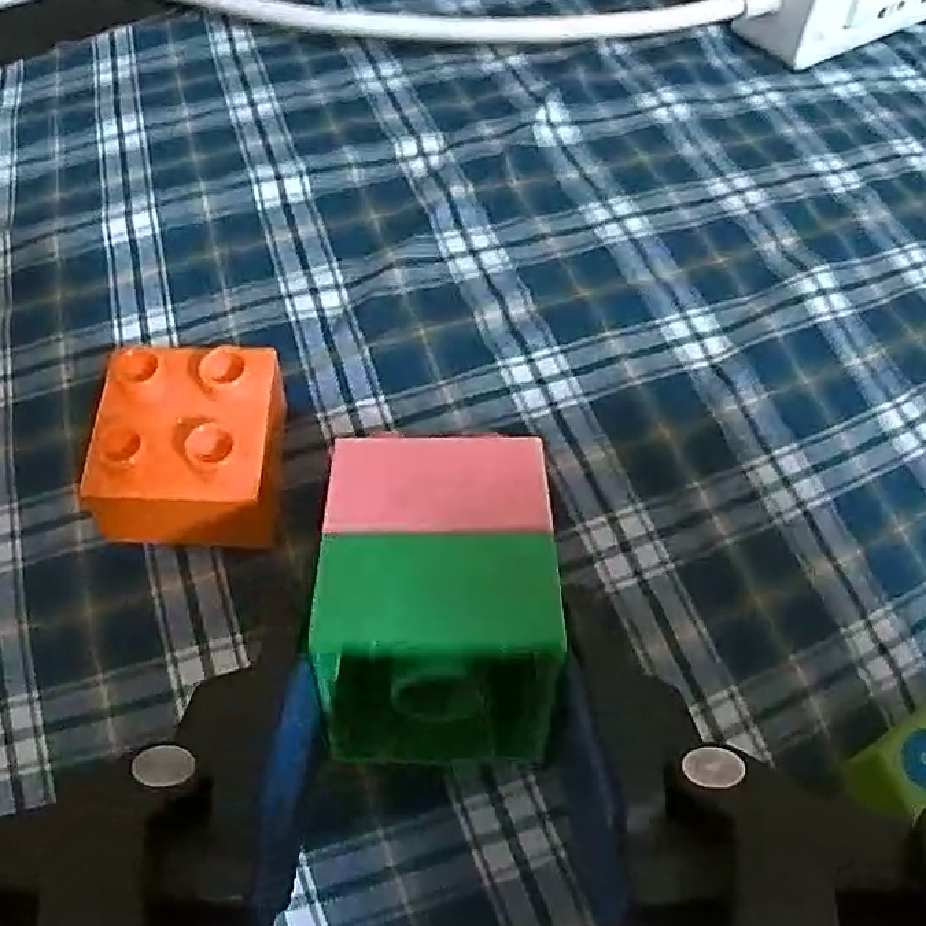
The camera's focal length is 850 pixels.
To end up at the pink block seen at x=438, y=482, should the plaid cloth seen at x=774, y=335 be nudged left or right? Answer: left
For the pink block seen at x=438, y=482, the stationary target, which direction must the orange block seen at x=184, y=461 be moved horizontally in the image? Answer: right
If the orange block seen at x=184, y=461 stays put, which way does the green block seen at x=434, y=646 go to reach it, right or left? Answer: left
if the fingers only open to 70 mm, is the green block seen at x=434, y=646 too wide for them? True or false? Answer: false
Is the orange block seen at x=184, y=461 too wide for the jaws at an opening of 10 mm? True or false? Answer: true
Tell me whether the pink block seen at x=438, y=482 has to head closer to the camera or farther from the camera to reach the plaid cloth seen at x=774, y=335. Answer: farther
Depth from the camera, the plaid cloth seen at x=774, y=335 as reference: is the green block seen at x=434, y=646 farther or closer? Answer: closer
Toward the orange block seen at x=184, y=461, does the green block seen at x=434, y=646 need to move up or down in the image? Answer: up
